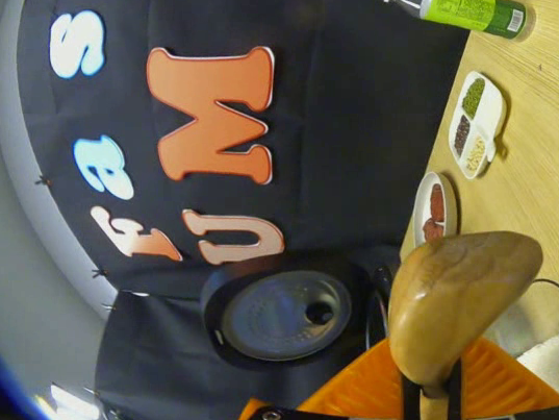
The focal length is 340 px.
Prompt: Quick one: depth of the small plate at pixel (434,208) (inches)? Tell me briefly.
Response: Around 23.9 inches.

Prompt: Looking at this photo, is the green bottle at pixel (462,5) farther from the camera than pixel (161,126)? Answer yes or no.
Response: no

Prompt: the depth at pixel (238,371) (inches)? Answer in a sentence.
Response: It's about 58.0 inches away.

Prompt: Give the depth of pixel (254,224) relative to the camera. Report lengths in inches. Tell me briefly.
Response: Depth: 37.8 inches.

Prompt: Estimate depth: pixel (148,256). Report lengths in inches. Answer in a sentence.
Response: Its depth is about 44.6 inches.

